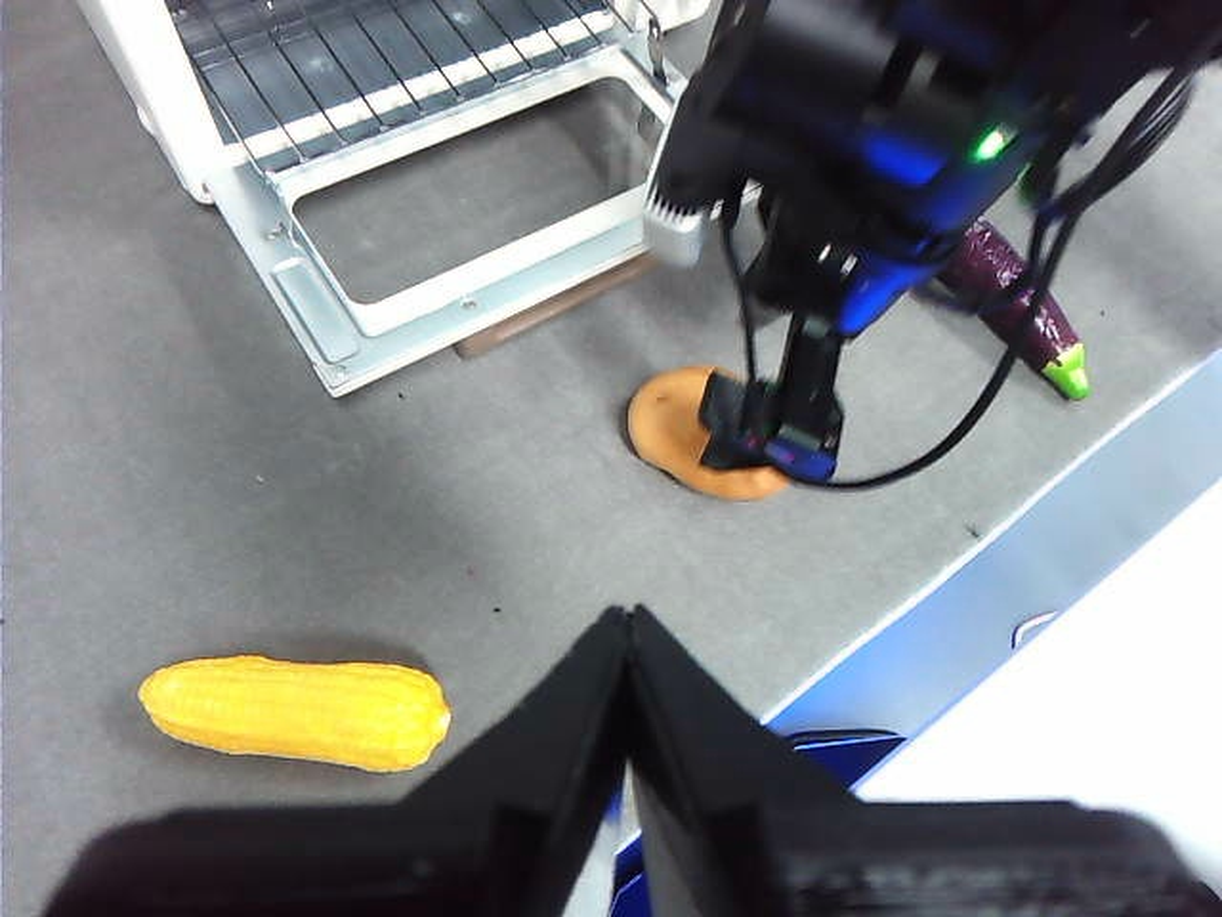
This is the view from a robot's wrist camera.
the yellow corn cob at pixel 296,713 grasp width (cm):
4.2
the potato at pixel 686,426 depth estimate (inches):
18.3
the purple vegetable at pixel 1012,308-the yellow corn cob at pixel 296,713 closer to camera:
yellow corn cob
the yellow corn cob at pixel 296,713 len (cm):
13.6
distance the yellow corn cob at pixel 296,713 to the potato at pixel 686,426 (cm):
23.4
